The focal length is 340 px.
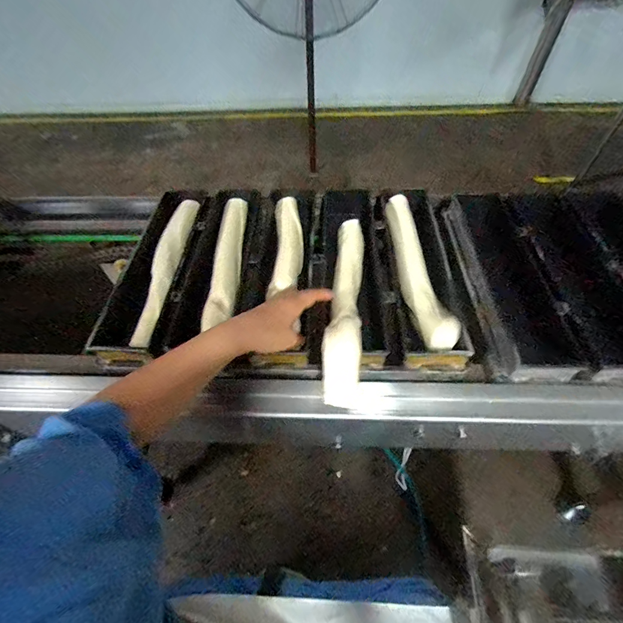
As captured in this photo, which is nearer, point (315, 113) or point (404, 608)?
point (404, 608)

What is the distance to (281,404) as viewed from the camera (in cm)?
52.4

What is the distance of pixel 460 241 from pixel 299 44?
1600 millimetres

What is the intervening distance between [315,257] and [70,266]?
25.97 inches

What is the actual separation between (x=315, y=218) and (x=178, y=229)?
268mm

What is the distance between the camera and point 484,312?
54.7cm

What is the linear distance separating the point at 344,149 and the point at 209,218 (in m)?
1.497

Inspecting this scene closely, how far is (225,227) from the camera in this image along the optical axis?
0.645 meters

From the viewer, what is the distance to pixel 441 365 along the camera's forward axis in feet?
1.581

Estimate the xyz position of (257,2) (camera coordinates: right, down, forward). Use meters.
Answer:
(-0.218, -1.256, 1.402)

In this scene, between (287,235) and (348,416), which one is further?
(287,235)

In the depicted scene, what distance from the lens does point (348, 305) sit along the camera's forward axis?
0.520 metres

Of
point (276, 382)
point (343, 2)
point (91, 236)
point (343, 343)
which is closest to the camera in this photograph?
point (343, 343)

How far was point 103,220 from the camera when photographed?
29.11 inches

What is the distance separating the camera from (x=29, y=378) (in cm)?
52.4

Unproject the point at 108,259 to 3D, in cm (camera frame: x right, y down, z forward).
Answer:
(-50.9, -13.1, 86.2)

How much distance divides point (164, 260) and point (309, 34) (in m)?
1.610

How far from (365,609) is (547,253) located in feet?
2.027

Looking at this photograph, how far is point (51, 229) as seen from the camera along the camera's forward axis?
745 mm

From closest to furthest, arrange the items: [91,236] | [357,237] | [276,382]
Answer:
[276,382] → [357,237] → [91,236]

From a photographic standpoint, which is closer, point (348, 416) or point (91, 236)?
point (348, 416)

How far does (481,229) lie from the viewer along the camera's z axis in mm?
633

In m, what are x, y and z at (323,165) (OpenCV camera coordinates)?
(0.068, -0.849, 1.997)
